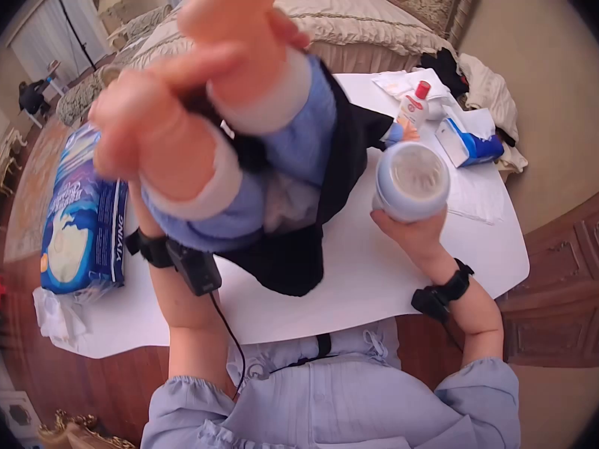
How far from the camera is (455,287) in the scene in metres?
0.261

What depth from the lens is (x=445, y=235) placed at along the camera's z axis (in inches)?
14.36

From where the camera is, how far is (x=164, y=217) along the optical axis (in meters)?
0.108

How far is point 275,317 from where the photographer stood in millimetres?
305

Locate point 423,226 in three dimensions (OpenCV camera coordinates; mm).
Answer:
(143, 2, 236)

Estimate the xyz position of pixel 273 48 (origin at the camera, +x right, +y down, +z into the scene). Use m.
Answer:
(-0.011, -0.074, 0.075)

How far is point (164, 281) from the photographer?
196 millimetres

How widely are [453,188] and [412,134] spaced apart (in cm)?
14.8

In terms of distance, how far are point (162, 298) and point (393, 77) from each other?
0.642m

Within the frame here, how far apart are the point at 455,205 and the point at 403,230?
0.760 ft

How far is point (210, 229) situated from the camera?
12.3cm

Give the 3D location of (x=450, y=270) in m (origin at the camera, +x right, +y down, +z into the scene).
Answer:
(0.206, 0.062, 0.258)

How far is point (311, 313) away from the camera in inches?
11.84

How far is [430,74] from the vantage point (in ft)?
1.300

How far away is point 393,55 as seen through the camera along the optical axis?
3.141 feet
